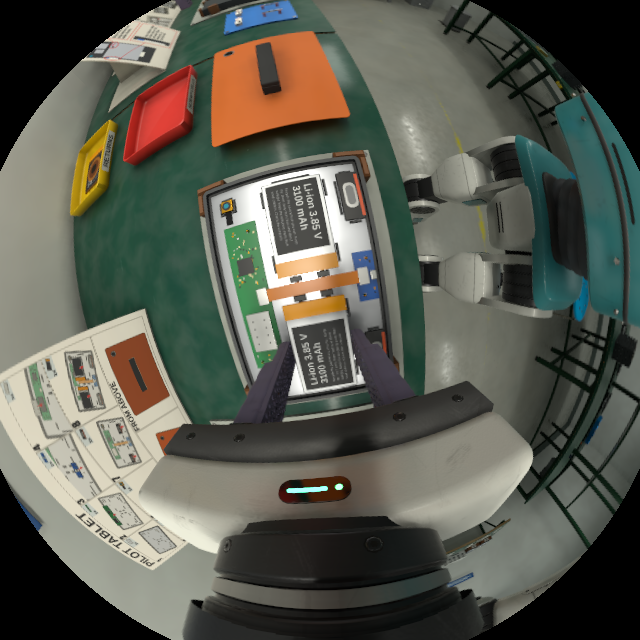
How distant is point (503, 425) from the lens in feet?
0.14

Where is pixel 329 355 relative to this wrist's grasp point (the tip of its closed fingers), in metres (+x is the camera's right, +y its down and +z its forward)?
(0.007, 0.008, -0.002)

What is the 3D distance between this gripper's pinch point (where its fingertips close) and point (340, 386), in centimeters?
4.8

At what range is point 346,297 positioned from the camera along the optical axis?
0.20 m

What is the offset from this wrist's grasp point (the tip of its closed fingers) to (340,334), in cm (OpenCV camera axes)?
(1.7, -1.3, -0.7)

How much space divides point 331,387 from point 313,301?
9.2 centimetres

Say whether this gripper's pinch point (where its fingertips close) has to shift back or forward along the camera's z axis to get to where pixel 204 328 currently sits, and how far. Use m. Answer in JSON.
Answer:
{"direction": "forward", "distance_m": 0.038}

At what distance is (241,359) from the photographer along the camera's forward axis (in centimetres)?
21.4

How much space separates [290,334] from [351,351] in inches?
2.41

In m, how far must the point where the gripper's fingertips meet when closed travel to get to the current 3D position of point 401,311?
0.11

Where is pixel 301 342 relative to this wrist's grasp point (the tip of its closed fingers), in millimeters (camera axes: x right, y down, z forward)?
(-20, -5, -5)

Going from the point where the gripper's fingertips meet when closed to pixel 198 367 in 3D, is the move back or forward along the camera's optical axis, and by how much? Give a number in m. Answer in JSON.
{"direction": "forward", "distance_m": 0.053}

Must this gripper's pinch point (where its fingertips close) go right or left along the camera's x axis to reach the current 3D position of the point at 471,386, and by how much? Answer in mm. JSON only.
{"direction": "right", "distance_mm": 58}

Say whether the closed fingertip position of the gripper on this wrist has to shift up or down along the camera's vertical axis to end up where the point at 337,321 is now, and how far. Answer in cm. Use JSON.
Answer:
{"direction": "up", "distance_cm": 2.5}

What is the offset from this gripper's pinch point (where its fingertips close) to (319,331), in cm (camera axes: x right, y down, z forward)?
(-0.3, -1.5, -0.8)

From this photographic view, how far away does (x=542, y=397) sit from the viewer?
1.32 m

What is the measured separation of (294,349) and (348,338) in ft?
0.17

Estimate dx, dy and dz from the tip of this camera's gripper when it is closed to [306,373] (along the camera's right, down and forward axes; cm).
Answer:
(-1.6, 2.8, 0.3)

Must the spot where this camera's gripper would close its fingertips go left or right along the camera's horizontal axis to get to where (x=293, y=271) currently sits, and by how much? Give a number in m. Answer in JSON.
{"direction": "left", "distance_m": 0.027}

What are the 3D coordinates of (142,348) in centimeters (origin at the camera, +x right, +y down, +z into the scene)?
(-25.2, 4.1, 22.7)
